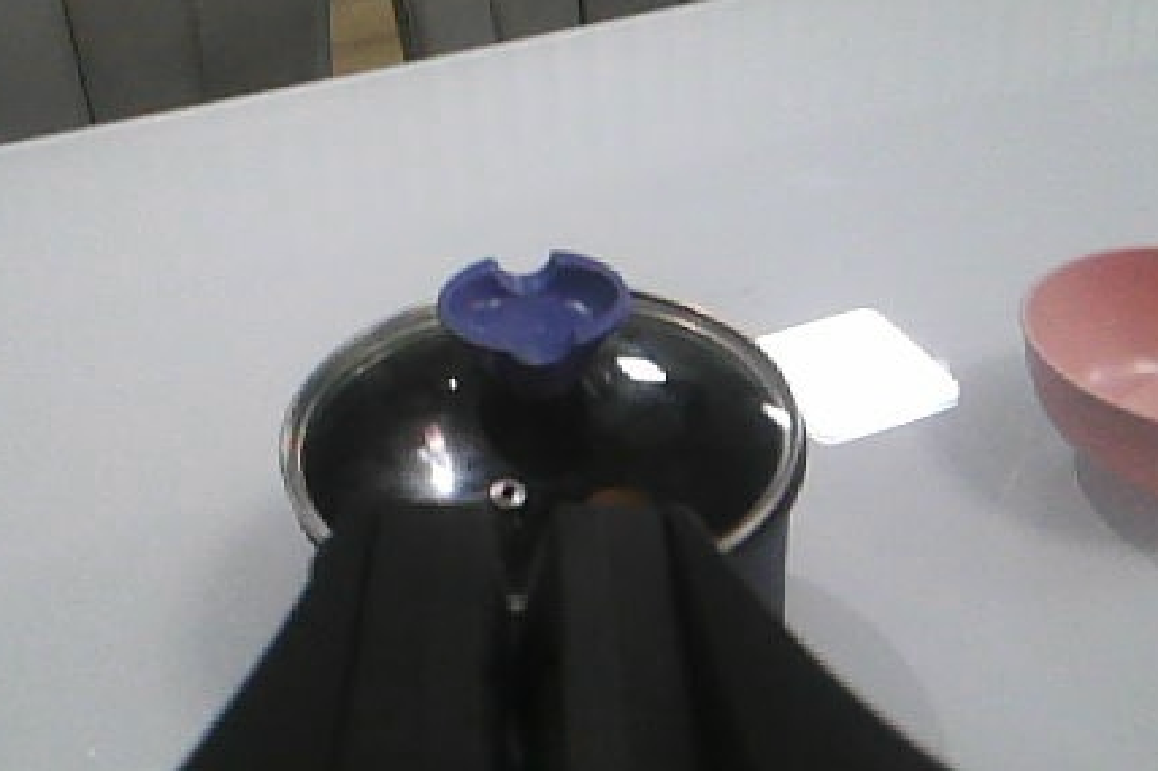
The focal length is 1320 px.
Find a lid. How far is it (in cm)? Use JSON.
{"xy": [669, 409], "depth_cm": 42.8}
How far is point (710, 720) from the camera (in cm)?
8.7
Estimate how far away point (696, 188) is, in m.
0.765
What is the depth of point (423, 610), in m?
0.096
